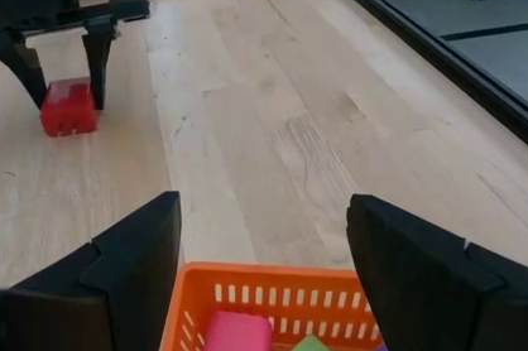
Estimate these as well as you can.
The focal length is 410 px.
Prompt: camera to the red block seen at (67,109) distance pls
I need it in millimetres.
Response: 365 mm

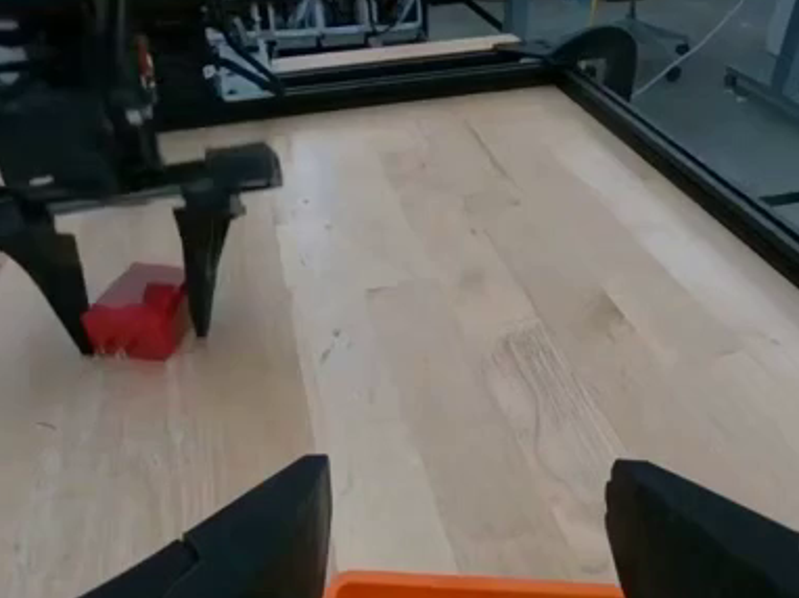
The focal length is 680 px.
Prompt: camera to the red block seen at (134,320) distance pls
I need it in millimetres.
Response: 365 mm

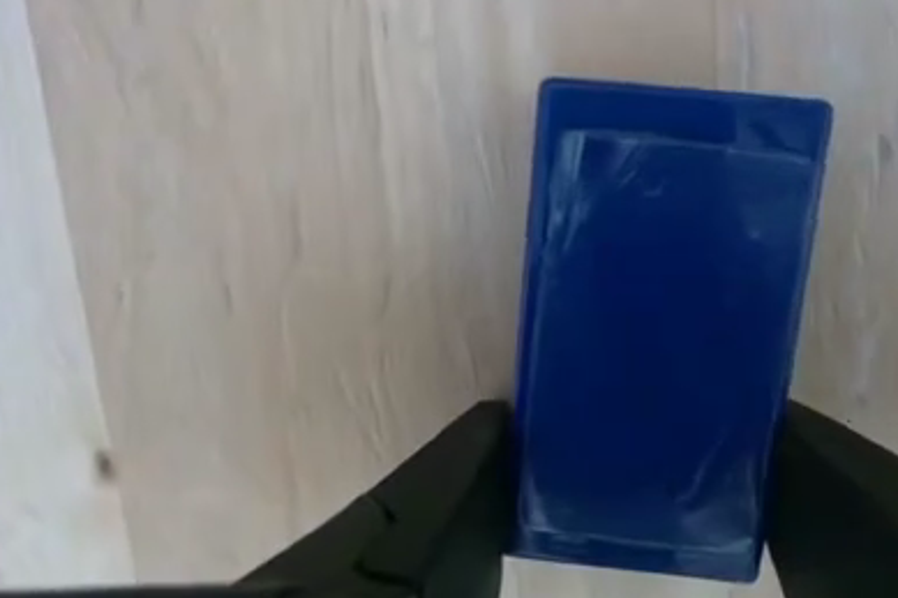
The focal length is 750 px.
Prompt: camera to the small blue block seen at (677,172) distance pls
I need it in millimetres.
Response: 83 mm

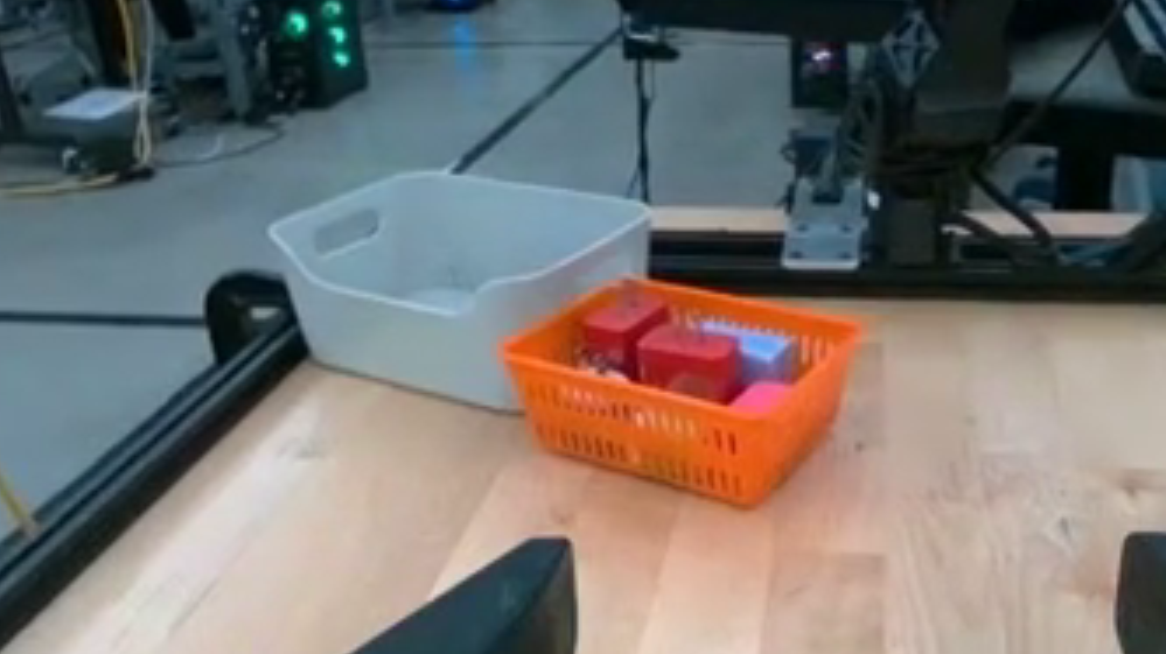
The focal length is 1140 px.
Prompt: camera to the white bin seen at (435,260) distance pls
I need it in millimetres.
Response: 762 mm

